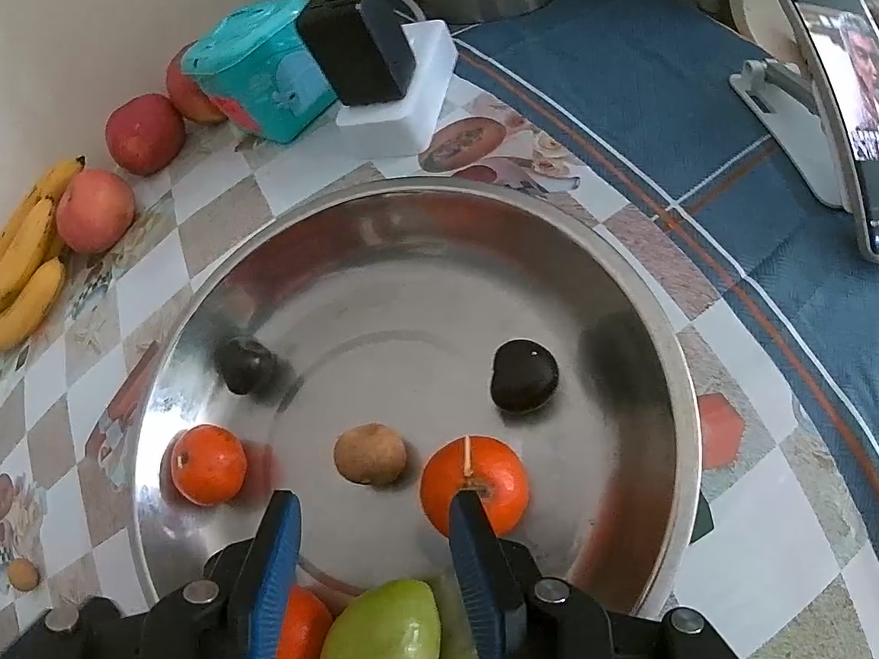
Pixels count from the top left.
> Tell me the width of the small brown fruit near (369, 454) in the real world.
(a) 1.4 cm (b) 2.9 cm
b
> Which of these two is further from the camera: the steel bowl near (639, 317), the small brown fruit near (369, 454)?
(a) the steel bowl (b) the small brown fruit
b
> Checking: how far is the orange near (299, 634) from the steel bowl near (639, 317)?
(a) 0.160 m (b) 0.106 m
a
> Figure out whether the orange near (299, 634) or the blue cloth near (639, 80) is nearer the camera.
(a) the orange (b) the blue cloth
a
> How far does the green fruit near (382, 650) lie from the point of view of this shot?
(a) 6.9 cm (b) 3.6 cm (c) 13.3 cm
c
